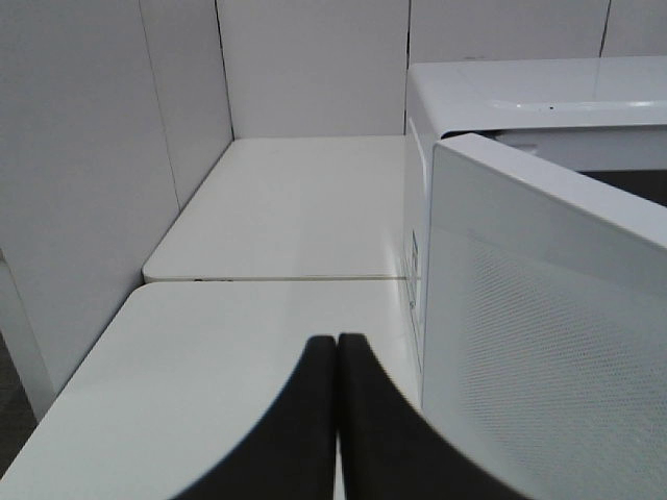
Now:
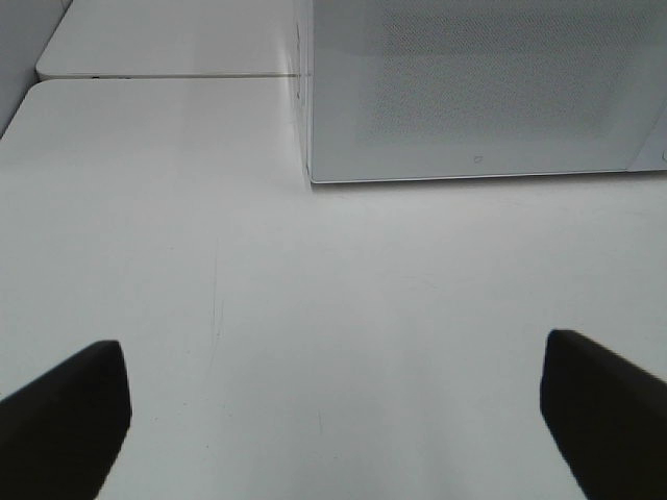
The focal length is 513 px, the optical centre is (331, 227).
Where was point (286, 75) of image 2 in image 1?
[395, 278]
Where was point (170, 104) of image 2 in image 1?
[270, 310]
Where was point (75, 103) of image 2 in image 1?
[174, 308]
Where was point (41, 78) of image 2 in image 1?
[145, 281]
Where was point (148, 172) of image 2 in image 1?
[238, 395]
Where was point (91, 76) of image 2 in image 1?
[194, 278]
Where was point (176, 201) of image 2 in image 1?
hidden
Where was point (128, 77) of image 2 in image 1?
[230, 279]
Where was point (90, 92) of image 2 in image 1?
[190, 295]
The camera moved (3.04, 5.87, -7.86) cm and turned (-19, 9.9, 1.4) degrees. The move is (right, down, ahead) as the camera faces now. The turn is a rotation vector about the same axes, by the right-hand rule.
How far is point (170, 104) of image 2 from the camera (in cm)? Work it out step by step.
In image 1: (270, 310)
Lens distortion: small
Corrected for the turn = (270, 310) rotated by (19, -9.9, -1.4) degrees = (176, 140)
Parallax in y = 140 - 104 = 36 px
Pixels from centre = 140 - 227 = -87 px
Depth = (focal length · move down - pixels from centre · move ahead) / parallax = (513 · 5.87 - (-87) · (-7.86)) / 36 = (3011.31 - 683.82) / 36 = 2327.49 / 36 = 64.7 cm
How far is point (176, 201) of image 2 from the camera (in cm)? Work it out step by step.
In image 1: hidden, so can't triangulate
Depth by eye ≈ 53.9 cm
